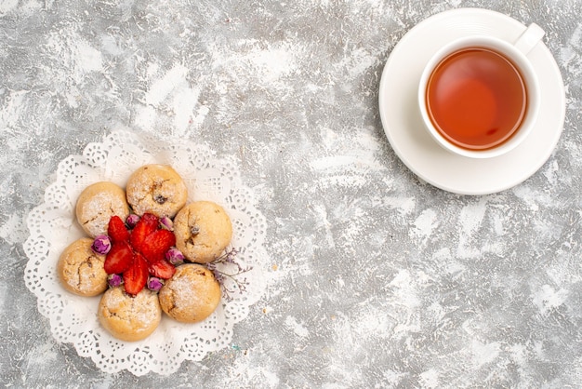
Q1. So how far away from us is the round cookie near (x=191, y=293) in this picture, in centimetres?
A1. 75.3 centimetres or so.

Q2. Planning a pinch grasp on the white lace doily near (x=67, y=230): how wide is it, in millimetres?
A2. Around 193 millimetres across.

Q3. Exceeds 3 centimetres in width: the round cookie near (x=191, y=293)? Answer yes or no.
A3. Yes

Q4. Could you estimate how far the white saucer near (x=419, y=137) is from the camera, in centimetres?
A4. 76.3 centimetres from the camera.

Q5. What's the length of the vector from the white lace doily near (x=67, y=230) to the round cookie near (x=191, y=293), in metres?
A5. Straight line: 0.116 metres.

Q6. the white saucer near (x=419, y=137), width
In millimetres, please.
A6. About 149 millimetres, judging by the image.

